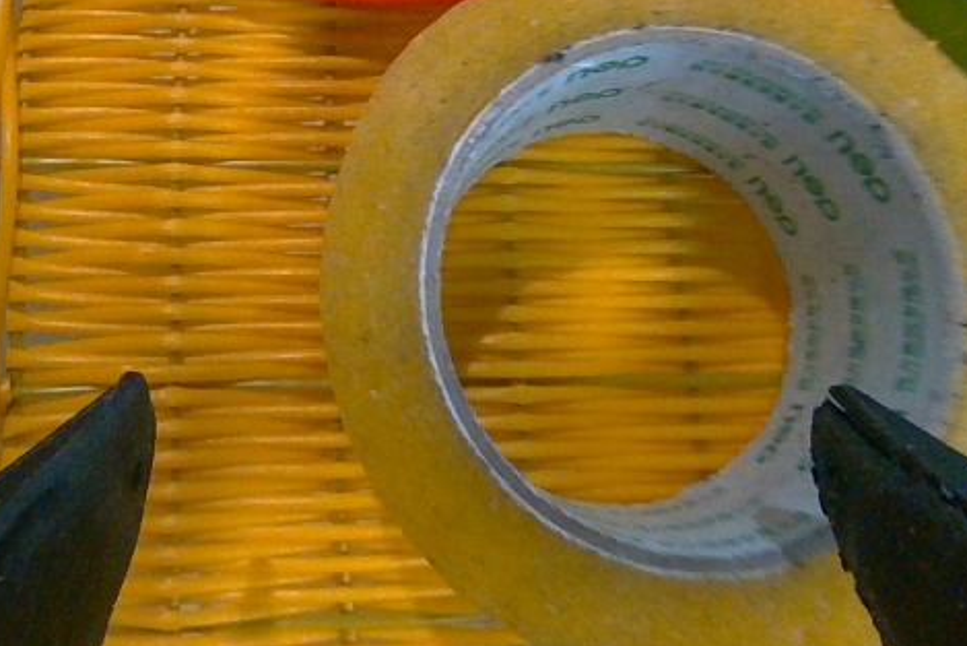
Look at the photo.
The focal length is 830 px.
Question: After flipping this image so left swaps with right, is the tape at (x=881, y=174) on the left or right?
Answer: left

Question: If the robot was trying to centre the tape at (x=881, y=174), did its aim overshoot to the right?
Answer: no

